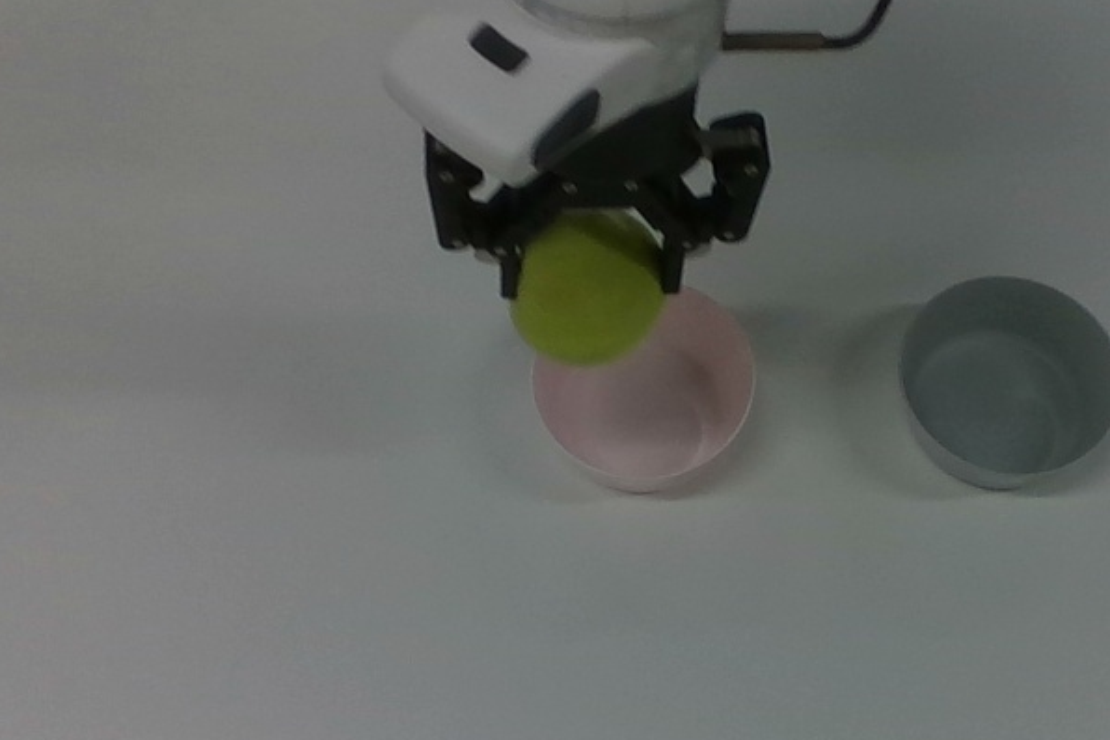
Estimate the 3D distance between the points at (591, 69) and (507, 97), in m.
0.030
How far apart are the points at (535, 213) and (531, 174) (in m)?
0.122
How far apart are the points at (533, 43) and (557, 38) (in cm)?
0.8
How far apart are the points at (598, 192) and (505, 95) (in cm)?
13.7
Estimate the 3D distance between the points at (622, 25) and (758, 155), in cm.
14.2
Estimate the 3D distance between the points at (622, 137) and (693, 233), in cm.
11.1
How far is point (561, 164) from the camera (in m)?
0.636
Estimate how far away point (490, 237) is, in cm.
71.6
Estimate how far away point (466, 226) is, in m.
0.704
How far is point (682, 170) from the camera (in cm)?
68.3
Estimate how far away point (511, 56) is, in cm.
56.0
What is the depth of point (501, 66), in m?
0.560
